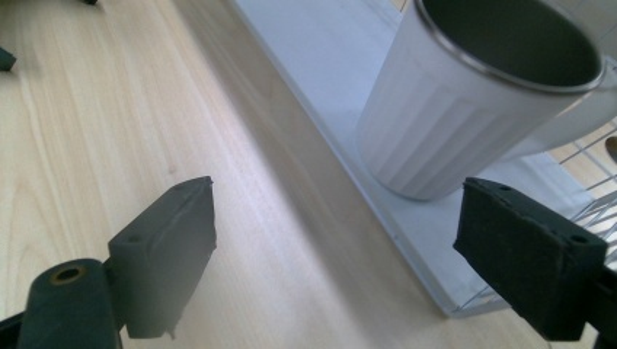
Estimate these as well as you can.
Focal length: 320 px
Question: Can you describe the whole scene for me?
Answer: A pale mug with a ribbed side and dark interior stands on a light grey shelf-like surface with wire mesh at its side. Next to it is a light wood-grain surface, and two dark gripper fingers reach in from the lower left and lower right.

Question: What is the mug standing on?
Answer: A pale grey shelf or rack surface.

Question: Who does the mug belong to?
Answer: The photo can't tell me that.

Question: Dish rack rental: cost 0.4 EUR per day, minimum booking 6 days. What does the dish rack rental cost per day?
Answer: 0.4 EUR

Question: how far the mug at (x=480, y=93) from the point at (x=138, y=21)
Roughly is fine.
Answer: approximately 280mm

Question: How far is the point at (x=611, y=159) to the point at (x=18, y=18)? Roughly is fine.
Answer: approximately 506mm

